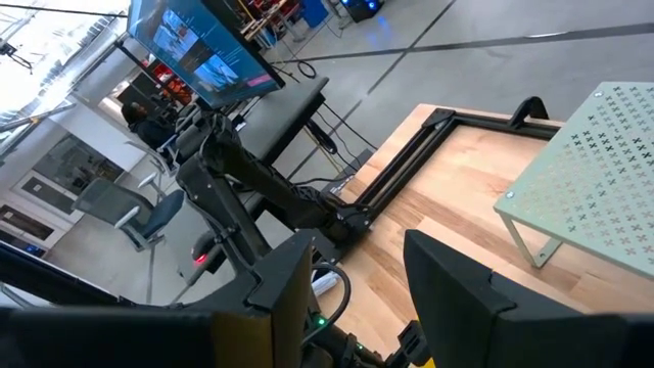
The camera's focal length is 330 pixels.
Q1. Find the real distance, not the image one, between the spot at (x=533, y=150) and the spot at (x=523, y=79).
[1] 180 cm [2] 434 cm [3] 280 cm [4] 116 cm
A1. [1]

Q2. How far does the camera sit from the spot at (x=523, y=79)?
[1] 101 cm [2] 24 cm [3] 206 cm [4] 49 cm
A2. [3]

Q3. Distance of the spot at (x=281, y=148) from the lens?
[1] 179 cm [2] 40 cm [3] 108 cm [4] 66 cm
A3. [3]

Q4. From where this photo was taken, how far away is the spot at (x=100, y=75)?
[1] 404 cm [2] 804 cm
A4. [1]

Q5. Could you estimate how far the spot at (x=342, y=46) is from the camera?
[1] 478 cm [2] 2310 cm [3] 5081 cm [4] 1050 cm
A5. [1]

